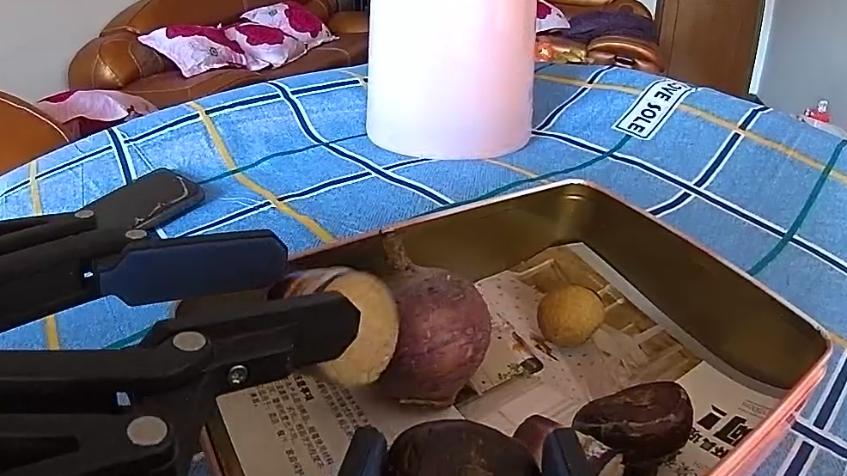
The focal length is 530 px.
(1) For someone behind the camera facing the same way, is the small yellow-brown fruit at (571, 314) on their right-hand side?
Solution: yes
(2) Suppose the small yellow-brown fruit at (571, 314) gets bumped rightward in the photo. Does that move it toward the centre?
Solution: no
